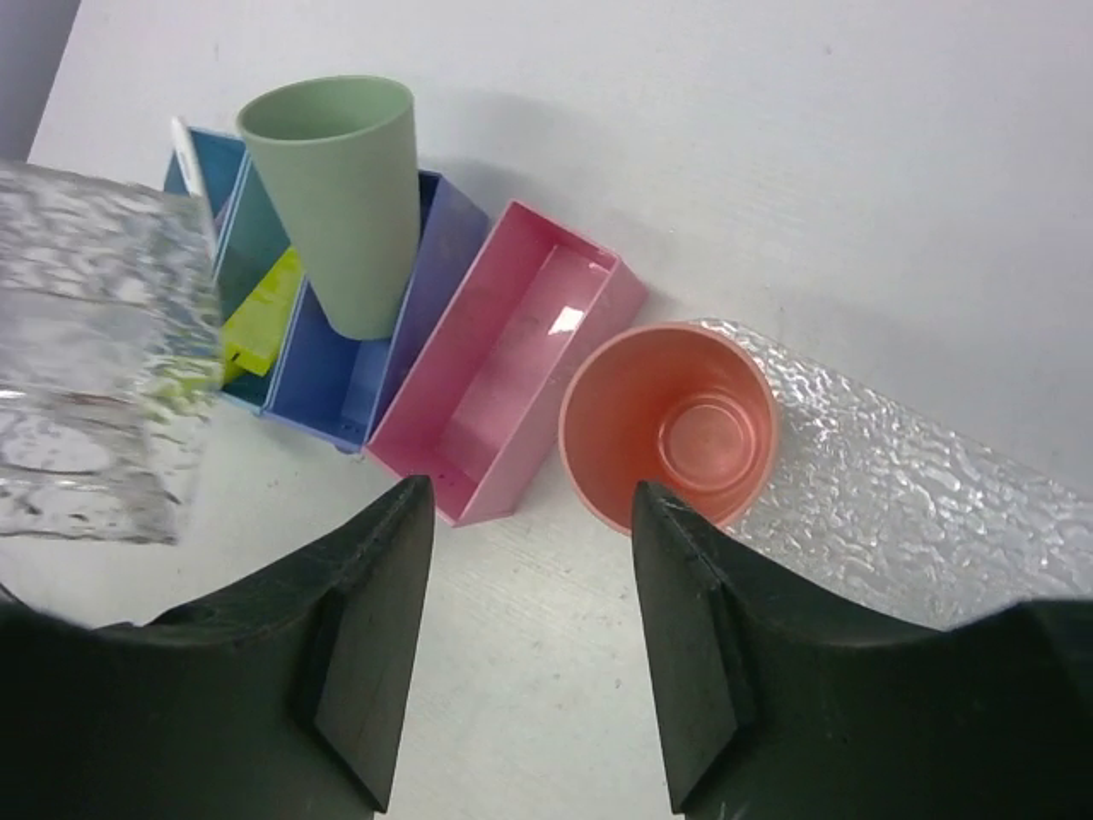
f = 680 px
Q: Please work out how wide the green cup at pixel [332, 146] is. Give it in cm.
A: approx. 7.2 centimetres
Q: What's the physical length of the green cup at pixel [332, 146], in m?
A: approx. 0.139 metres
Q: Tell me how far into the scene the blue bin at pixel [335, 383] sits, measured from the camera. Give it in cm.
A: approx. 45.6 centimetres
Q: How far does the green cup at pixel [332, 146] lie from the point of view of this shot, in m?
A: approx. 0.304 metres
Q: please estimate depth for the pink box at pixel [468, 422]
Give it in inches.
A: approx. 17.2 inches
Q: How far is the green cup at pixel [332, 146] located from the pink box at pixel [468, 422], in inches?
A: approx. 7.5 inches
